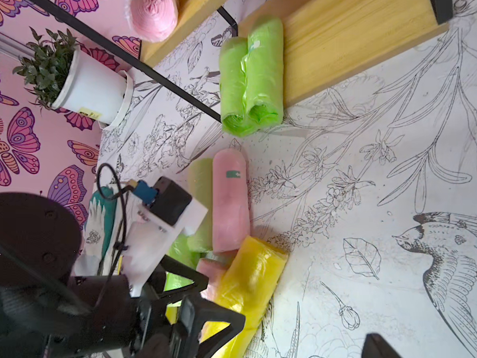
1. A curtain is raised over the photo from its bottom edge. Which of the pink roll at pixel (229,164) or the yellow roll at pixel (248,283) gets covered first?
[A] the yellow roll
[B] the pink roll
[A]
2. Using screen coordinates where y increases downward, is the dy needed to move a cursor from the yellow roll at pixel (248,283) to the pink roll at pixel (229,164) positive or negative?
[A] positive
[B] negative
[B]
